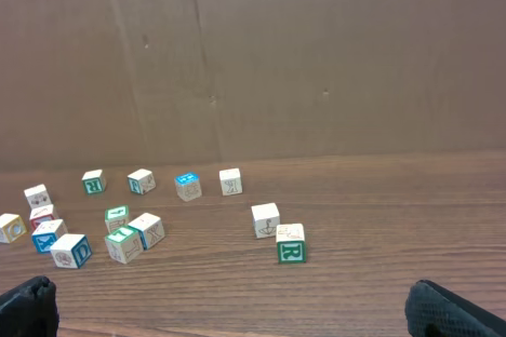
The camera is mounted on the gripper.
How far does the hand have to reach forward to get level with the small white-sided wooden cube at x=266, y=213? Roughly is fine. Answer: Around 0.29 meters.
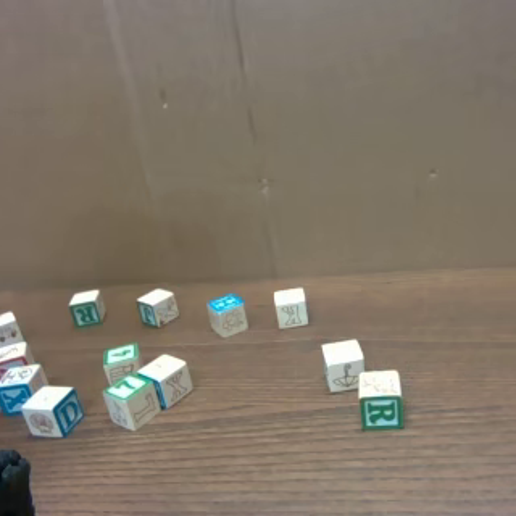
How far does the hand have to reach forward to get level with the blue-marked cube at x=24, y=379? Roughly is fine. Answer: Around 0.30 meters.
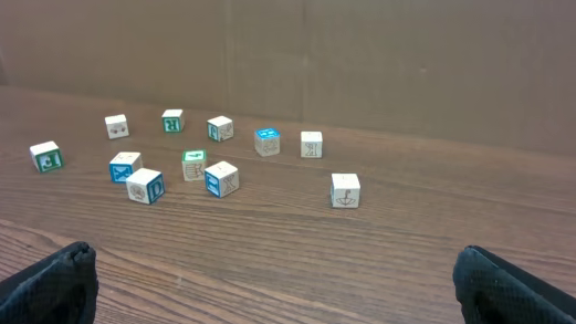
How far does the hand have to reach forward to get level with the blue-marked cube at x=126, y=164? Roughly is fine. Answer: Around 0.33 meters.
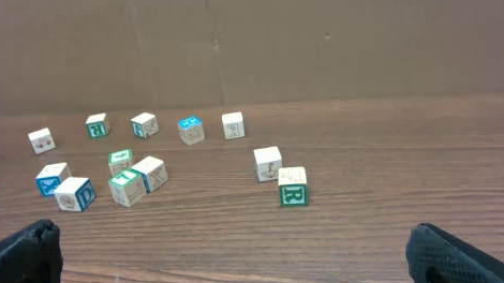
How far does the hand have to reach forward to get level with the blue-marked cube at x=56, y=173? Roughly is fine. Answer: Around 0.31 meters.
